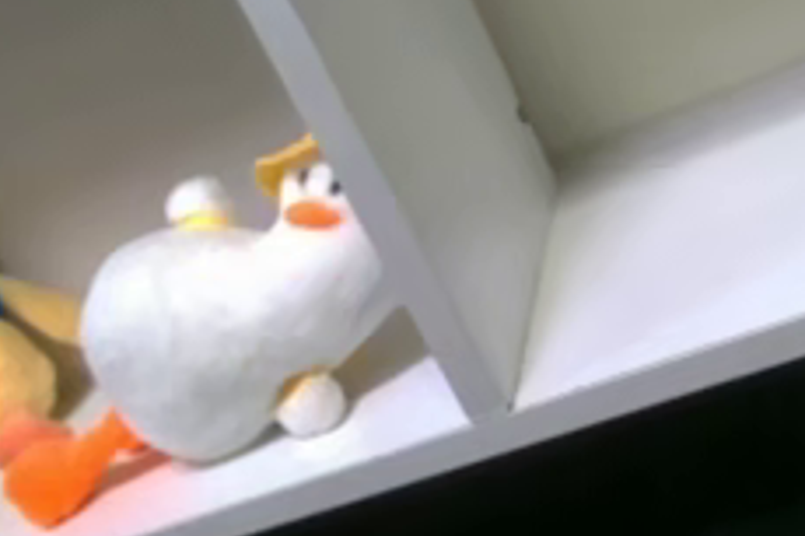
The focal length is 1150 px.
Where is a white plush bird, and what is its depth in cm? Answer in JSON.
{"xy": [232, 310], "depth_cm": 34.9}
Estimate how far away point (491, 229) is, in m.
0.366
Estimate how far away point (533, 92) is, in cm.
47.7
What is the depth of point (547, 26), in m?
0.463
